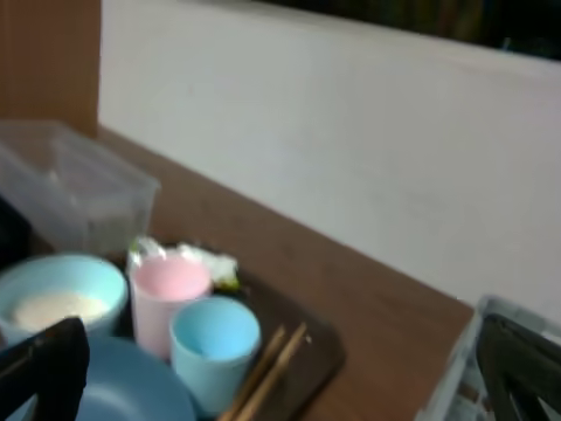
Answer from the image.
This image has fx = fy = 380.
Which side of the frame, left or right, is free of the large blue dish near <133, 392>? right
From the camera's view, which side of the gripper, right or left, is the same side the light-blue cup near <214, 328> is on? left
